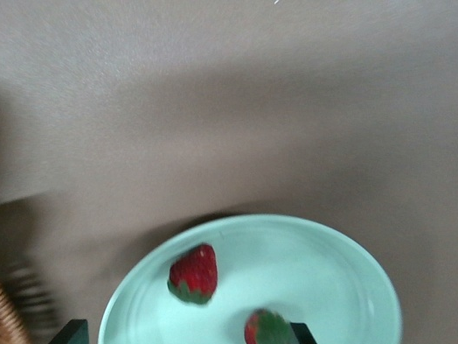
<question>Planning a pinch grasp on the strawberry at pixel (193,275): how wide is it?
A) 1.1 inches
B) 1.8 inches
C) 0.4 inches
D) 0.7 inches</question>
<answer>A</answer>
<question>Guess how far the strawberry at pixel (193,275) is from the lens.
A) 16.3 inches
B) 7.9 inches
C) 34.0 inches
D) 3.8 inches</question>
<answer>B</answer>
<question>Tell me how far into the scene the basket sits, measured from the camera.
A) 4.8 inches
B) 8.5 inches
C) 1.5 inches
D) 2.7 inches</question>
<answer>B</answer>
